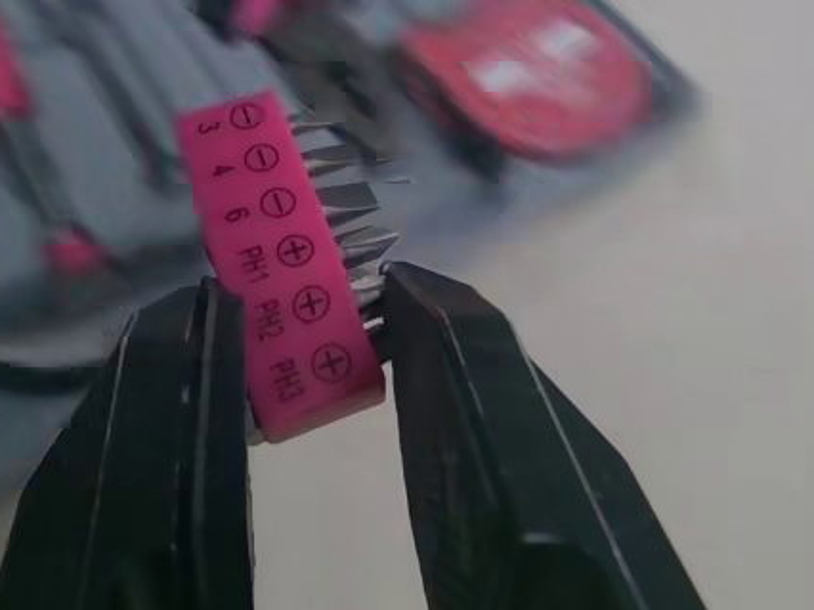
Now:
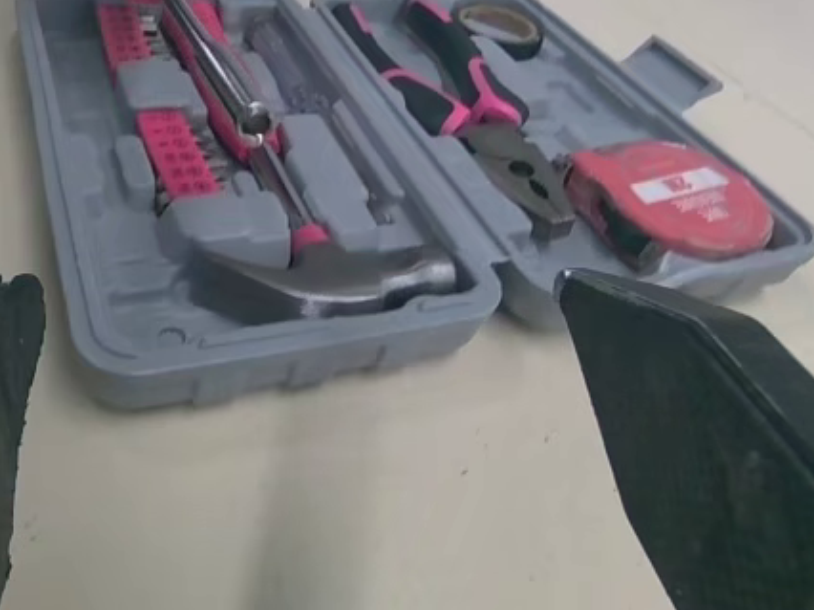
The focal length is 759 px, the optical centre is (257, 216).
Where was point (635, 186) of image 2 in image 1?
[477, 72]
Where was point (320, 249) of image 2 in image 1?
[76, 272]
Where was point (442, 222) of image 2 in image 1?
hidden
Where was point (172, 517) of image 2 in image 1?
out of view
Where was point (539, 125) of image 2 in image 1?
out of view
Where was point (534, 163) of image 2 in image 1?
[355, 62]
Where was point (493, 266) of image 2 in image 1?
hidden
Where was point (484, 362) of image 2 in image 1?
hidden
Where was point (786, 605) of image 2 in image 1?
on the gripper
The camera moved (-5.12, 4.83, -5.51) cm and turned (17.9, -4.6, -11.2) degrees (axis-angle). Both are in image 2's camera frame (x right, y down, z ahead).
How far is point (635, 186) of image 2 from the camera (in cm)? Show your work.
Match in image 1: (477, 72)
Lens distortion: small
Corrected for the turn = (477, 72) rotated by (-17.9, 4.6, 11.2) degrees = (546, 362)
Shift in y = 362 − 186 = 176 px
Pixels from centre = 362 − 216 = 146 px
Depth = (focal length × move down − pixels from centre × move ahead) ÷ shift = (759 × 4.83 − 146 × (-5.51)) ÷ 176 = (3665.97 − (-804.46)) ÷ 176 = 4470.43 ÷ 176 = 25.4 cm
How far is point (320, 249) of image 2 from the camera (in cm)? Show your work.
Match in image 1: (76, 272)
Lens distortion: small
Corrected for the turn = (76, 272) rotated by (-17.9, 4.6, 11.2) degrees = (98, 486)
Shift in y = 486 − 249 = 237 px
Pixels from centre = 486 − 216 = 270 px
Depth = (focal length × move down − pixels from centre × move ahead) ÷ shift = (759 × 4.83 − 270 × (-5.51)) ÷ 237 = (3665.97 − (-1487.7)) ÷ 237 = 5153.67 ÷ 237 = 21.7 cm
